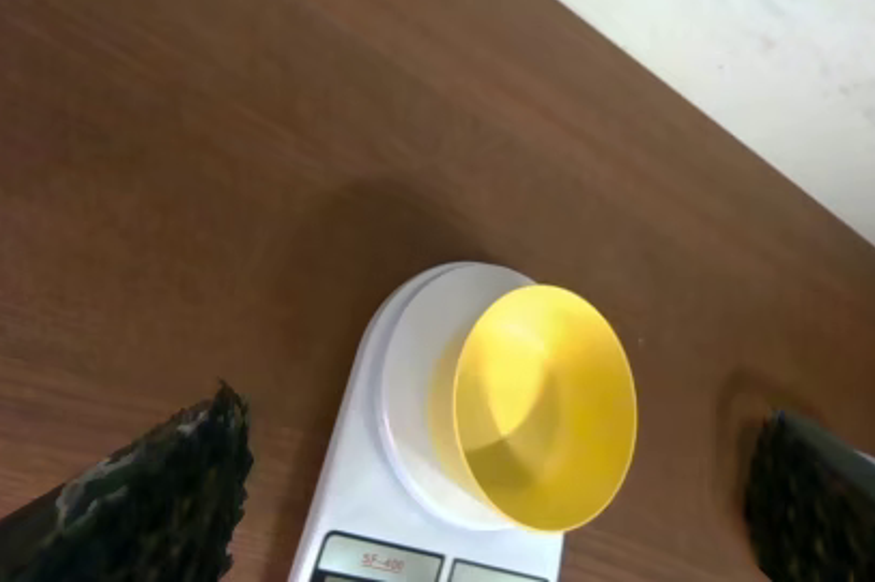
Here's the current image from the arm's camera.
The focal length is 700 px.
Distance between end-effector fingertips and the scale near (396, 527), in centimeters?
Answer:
28.6 cm away.
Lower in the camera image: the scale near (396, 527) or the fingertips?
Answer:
In the camera image, the scale near (396, 527) appears lower than the fingertips.
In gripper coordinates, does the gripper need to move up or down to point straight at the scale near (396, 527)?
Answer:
In the gripper's frame, pointing straight at the scale near (396, 527) requires the gripper to move down.
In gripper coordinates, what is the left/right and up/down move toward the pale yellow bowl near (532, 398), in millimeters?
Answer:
The in-plane displacement from the gripper axis to the pale yellow bowl near (532, 398) amounts to 12 mm to the right and 204 mm down.
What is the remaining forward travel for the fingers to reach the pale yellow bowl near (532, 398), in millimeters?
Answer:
Close to 234 mm.
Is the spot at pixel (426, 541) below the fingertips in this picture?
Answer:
Yes.
